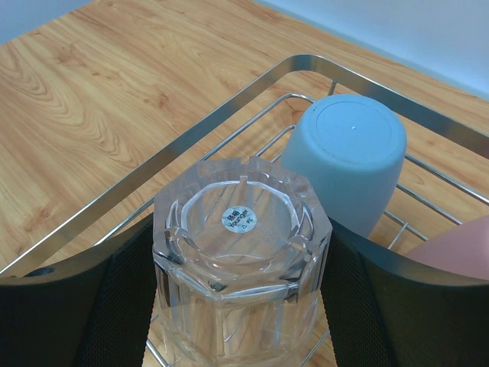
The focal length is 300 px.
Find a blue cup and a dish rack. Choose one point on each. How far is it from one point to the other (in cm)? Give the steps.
Blue cup: pixel (347, 144), depth: about 13.9 cm
Dish rack: pixel (455, 131), depth: about 17.2 cm
Offset across the image: about 7.7 cm
Depth offset = 17.2 - 13.9 = 3.3 cm
Straight-line distance = sqrt(offset across the image^2 + depth offset^2) = sqrt(7.7^2 + 3.3^2) = 8.4 cm
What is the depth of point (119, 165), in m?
0.306
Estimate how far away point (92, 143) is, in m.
0.324
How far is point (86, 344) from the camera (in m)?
0.078
